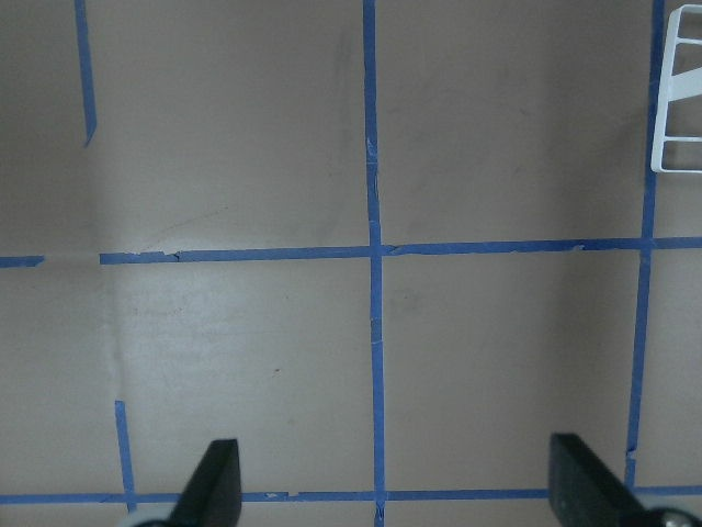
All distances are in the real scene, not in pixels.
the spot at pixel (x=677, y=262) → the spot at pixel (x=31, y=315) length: 59.0cm
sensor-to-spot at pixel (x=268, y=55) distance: 43.1cm
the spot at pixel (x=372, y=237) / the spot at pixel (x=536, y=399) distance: 21.5cm
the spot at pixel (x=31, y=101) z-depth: 44.3cm
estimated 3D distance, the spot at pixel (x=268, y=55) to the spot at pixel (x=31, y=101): 21.2cm
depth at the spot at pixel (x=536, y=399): 47.5cm
